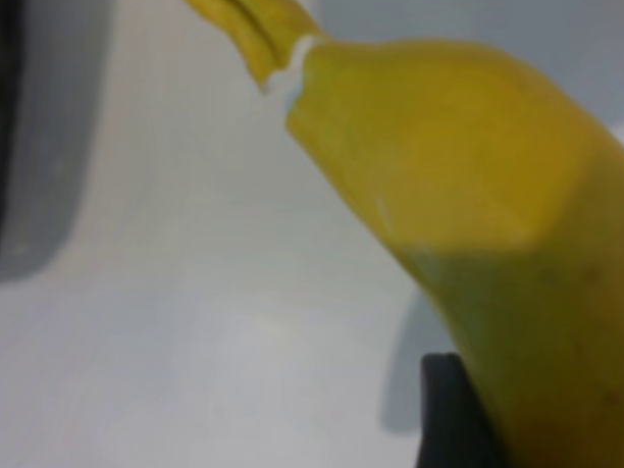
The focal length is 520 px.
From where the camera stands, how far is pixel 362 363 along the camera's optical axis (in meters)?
0.207

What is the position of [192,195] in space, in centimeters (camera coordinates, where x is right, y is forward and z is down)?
(-4.5, 19.5, -1.5)

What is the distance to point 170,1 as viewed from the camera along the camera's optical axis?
7.21 inches

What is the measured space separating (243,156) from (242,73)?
29mm

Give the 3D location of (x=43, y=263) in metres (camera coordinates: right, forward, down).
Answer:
(-0.100, 0.198, 0.011)

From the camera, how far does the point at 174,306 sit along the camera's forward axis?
0.202m

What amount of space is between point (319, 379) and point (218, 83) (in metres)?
0.119

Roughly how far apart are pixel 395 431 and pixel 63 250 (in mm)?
146

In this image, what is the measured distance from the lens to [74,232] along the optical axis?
197mm

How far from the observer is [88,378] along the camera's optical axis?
206 mm

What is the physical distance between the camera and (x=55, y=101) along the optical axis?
188mm

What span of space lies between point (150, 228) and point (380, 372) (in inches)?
4.12

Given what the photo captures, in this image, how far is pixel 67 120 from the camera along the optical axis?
0.622 ft

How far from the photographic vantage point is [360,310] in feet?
0.668

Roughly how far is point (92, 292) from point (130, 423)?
5.4 centimetres

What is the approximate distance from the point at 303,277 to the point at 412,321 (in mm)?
46

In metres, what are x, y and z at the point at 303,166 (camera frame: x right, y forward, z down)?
(-0.003, 0.194, -0.025)

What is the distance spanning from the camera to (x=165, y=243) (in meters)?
0.198
